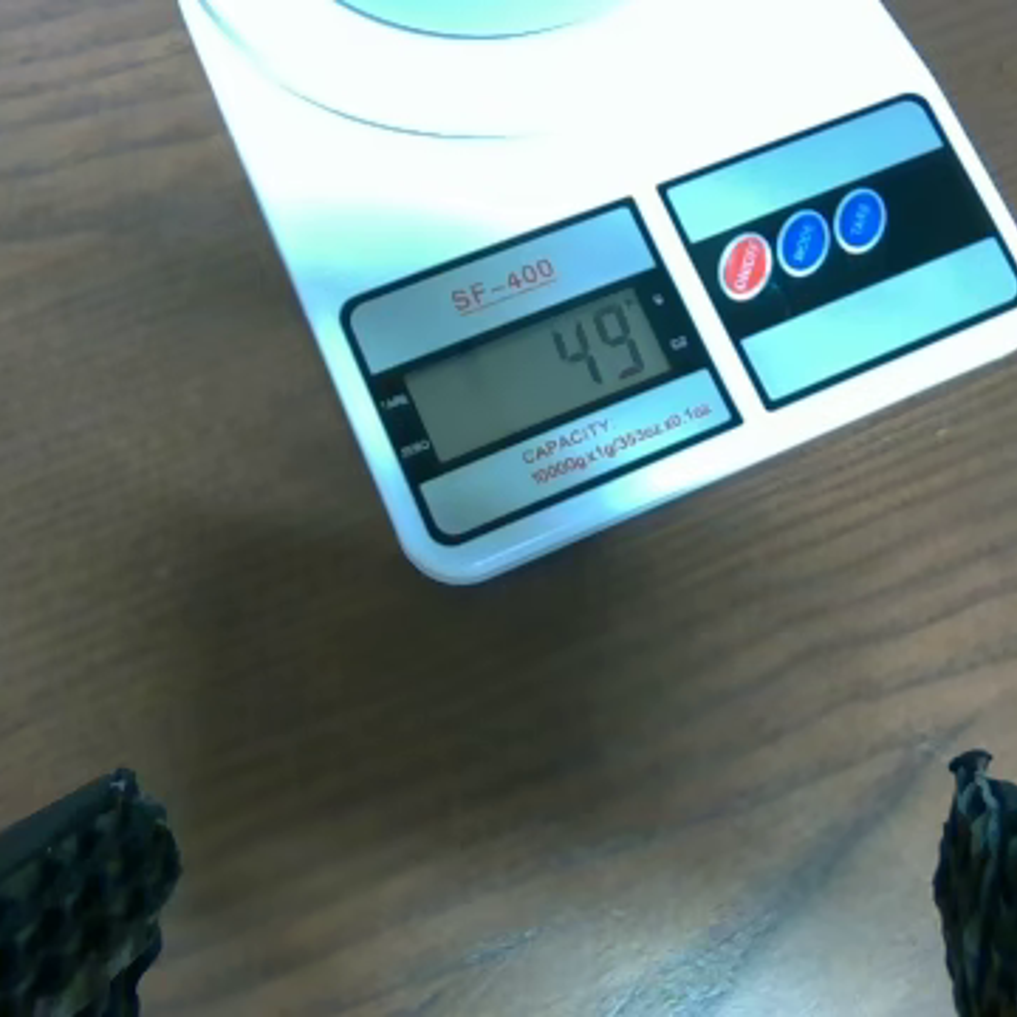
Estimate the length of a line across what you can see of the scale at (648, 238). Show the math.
Actual span ≈ 15.2 cm
Edge pixels: (300, 303), (911, 49)
Span in pixels = √((911 − 300)² + (303 − 49)²) = 662 px
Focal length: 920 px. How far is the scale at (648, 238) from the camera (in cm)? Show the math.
Distance = focal length × actual span / span in pixels = 920 × 15.2 / 662 = 21.1 cm
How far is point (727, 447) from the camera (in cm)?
18.9
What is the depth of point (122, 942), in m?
0.091
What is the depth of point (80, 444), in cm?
20.0
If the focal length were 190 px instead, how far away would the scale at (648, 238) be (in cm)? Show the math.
Distance = focal length × actual span / span in pixels = 190 × 15.2 / 662 = 4.4 cm
